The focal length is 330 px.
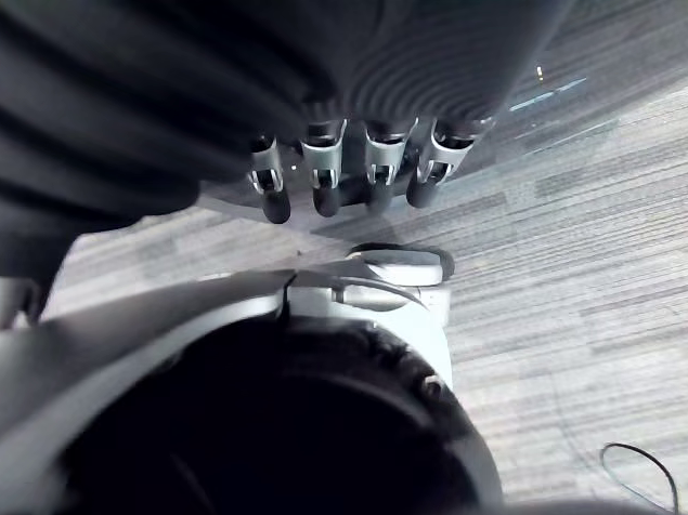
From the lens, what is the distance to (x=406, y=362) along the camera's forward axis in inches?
5.44

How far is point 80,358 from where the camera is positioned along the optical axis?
74mm

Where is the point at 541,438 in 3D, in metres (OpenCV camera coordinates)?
(0.351, 0.323, 0.579)

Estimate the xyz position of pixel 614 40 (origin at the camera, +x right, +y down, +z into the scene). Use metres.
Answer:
(0.186, -0.149, 0.232)

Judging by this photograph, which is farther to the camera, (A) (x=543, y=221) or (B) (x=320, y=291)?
(A) (x=543, y=221)

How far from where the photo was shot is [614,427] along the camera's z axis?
562 mm

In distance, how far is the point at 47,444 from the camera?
0.061m

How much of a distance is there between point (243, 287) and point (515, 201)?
0.573m

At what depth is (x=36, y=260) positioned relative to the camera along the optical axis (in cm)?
6.3

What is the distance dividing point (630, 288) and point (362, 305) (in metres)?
0.606

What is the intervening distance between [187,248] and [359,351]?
64.0 cm

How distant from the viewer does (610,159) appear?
1.810 feet

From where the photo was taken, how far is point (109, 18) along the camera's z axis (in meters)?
0.036

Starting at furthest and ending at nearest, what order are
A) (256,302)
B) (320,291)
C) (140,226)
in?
(140,226) → (320,291) → (256,302)

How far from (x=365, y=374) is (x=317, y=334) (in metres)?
0.025

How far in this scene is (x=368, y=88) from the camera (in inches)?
2.28

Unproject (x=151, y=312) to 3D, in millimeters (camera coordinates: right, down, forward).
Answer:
(-55, 16, 91)

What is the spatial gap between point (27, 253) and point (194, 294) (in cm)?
4.8

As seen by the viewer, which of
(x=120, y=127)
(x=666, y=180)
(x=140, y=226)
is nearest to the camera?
(x=120, y=127)

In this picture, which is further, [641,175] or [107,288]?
[107,288]

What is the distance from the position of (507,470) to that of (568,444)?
11.4cm

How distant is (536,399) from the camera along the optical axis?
1.899 feet

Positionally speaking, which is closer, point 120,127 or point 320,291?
point 120,127
